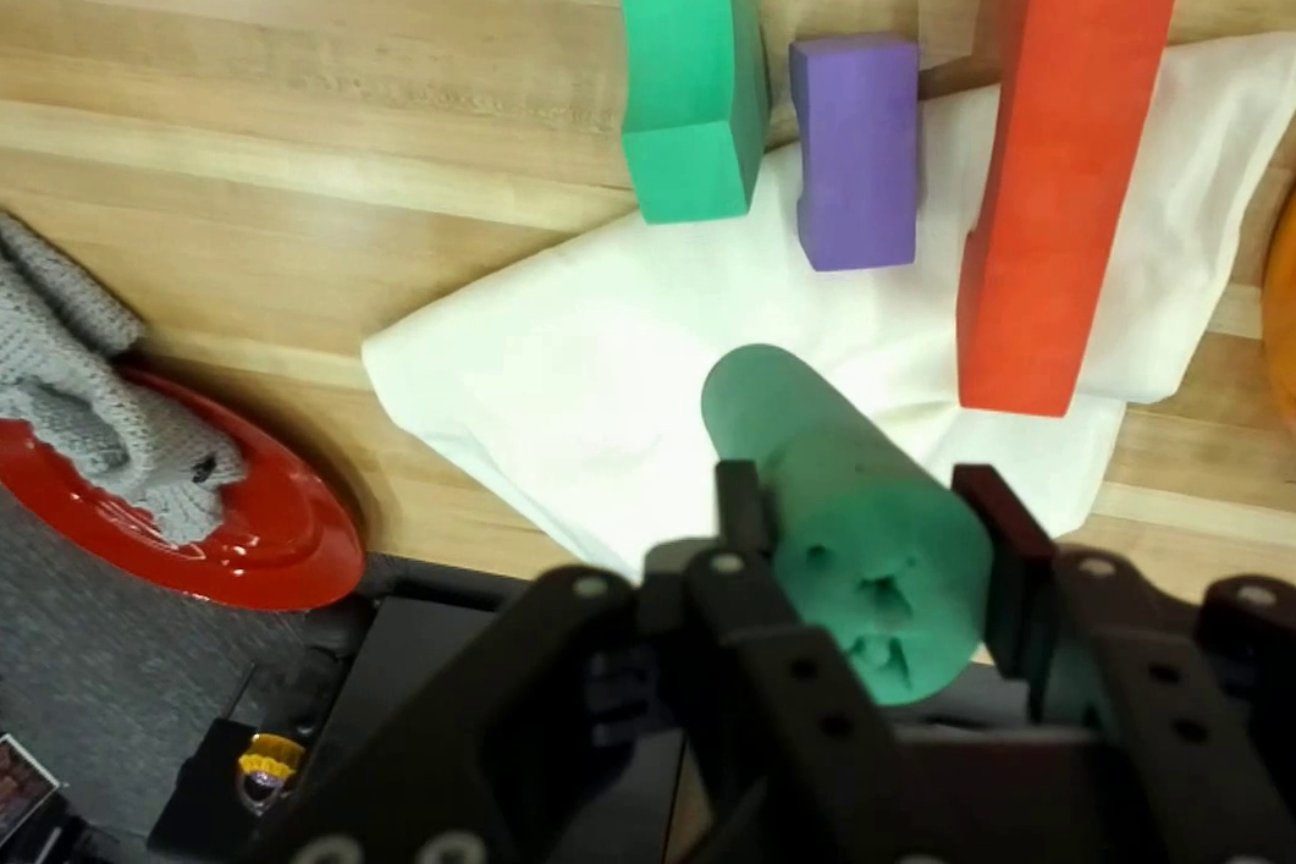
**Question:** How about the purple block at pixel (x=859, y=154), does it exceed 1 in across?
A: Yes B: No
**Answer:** A

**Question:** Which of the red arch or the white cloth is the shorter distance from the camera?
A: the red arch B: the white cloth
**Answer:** A

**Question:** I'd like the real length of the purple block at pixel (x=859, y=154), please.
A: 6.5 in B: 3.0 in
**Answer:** B

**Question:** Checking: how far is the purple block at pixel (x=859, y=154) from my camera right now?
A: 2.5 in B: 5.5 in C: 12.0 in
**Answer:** C

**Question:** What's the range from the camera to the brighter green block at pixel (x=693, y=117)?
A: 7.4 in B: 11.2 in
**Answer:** B

